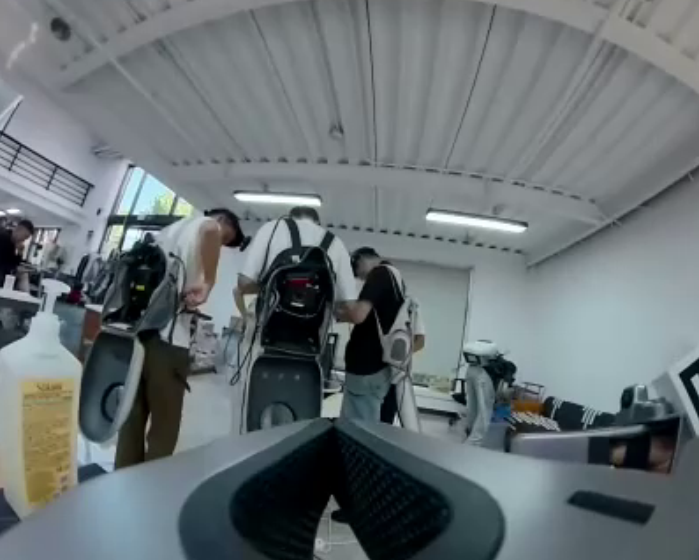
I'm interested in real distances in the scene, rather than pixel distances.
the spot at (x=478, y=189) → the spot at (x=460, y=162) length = 1.2 feet
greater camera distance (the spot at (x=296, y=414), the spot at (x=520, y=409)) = The spot at (x=520, y=409)
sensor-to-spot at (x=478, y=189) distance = 8.6 feet
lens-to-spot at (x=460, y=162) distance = 8.2 feet
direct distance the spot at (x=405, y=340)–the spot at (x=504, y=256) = 12.6 feet
